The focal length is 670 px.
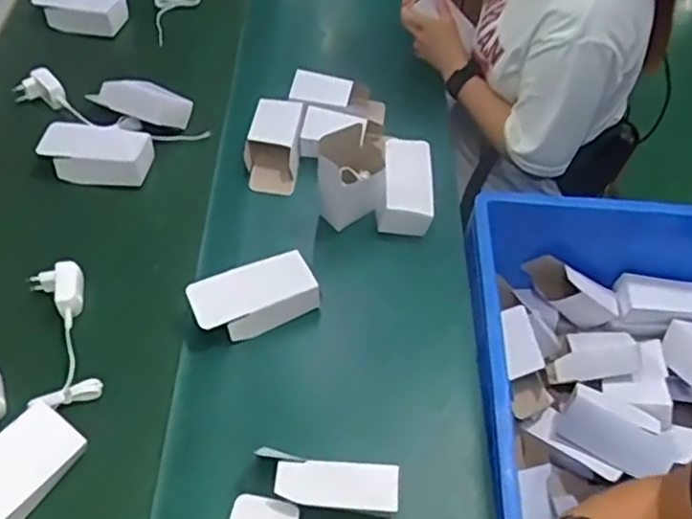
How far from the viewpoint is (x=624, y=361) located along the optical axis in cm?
95.1

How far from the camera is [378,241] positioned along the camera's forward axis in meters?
0.882

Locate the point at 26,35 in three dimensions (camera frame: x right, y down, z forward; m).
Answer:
(-0.535, -0.374, 1.112)

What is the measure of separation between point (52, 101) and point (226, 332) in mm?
516

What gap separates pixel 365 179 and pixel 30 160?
1.726 ft

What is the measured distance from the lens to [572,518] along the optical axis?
1.380 feet

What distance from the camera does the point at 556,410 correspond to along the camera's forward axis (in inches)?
38.34

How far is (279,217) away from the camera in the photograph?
0.910 meters

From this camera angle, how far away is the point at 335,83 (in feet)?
3.345

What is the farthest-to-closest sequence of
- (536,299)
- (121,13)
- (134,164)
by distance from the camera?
(121,13) → (536,299) → (134,164)

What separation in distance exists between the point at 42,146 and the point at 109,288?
0.235 metres

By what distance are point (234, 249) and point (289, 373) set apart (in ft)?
0.605

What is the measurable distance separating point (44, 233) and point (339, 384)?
54.1cm

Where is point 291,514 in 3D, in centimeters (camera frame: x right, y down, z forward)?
(-5.1, 24.0, 62.8)

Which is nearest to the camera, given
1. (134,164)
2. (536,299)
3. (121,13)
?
(134,164)

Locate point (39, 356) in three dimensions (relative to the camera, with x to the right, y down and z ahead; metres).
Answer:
(-0.498, 0.158, 1.081)

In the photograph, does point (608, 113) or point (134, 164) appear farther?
point (608, 113)

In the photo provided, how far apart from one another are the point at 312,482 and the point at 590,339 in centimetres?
52.3

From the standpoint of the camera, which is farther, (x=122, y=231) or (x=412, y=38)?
(x=412, y=38)

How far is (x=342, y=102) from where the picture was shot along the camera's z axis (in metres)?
1.018

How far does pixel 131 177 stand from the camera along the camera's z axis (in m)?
0.913

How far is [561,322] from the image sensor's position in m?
1.024
